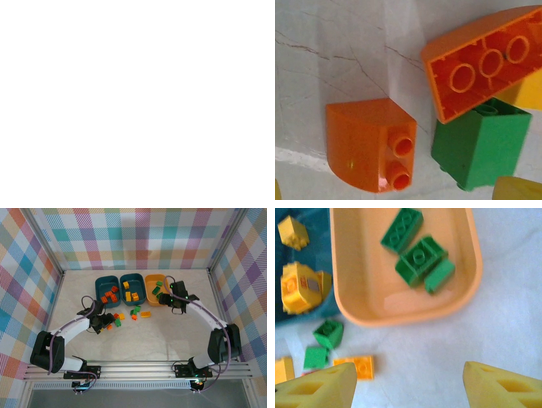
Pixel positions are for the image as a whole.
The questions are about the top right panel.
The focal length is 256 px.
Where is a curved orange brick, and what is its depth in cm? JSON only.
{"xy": [365, 145], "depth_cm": 10.0}
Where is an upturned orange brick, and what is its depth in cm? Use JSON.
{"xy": [485, 60], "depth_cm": 11.8}
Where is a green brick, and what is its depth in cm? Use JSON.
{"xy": [478, 145], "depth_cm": 11.5}
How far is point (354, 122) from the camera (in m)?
0.102
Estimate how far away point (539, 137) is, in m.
0.182
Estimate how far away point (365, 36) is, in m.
0.112
